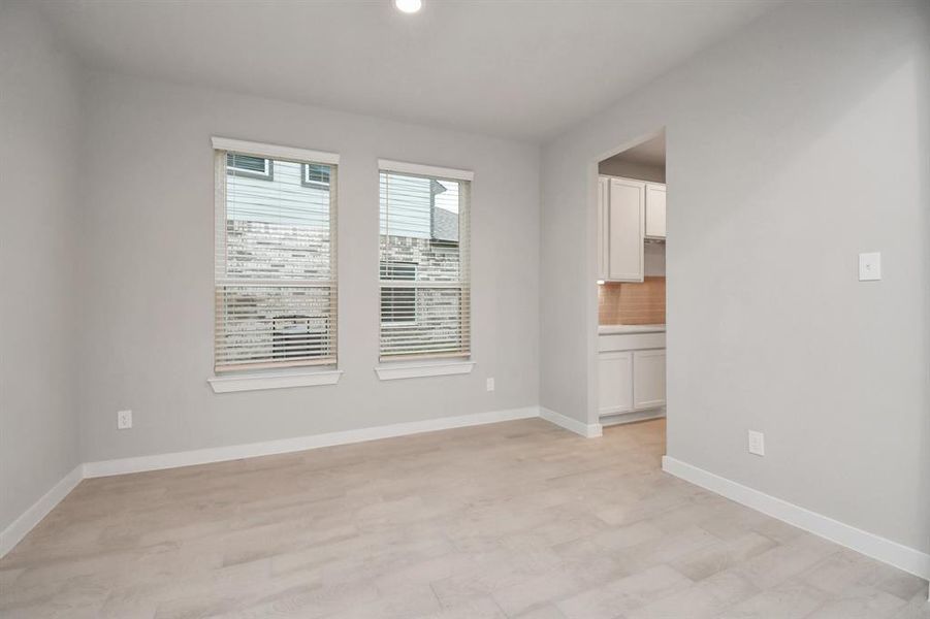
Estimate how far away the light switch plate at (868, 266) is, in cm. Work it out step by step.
Edges: (870, 252), (870, 281)
True size ≈ 13.0 cm
Size in pixels = 281 - 252 = 29 px
Focal length ≈ 450 px
Depth = focal length · true size / size in pixels = 450 · 13.0 / 29 = 201.7 cm
